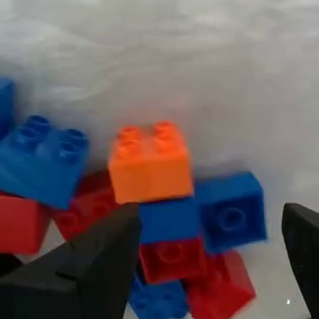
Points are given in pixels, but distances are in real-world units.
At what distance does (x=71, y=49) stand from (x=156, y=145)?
55 millimetres

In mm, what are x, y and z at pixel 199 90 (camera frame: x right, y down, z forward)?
(18, -32, 147)

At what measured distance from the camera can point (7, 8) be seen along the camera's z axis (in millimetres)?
127

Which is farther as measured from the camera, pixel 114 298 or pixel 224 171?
pixel 224 171

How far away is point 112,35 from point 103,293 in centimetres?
10.3

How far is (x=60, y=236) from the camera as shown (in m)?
0.17

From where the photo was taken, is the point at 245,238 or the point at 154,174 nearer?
the point at 154,174

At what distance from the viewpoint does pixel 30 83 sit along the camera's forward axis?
0.460ft

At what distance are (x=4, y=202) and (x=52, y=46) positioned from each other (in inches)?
2.63

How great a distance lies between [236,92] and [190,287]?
107 millimetres

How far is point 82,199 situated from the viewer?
5.55 inches

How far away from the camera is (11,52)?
0.13 m

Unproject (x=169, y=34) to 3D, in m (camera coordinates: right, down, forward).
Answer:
(0.005, -0.053, 0.136)

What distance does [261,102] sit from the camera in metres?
0.15

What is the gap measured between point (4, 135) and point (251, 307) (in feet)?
0.60

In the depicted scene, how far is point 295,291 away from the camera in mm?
204

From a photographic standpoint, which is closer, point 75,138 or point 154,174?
point 154,174

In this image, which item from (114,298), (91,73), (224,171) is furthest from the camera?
(224,171)

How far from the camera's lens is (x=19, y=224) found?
0.13 metres

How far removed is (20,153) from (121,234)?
2.38 inches

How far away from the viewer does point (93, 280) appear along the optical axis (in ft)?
0.22

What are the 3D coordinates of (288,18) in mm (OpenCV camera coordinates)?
(56, -62, 136)

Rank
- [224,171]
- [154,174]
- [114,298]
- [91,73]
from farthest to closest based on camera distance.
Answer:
[224,171] → [91,73] → [154,174] → [114,298]
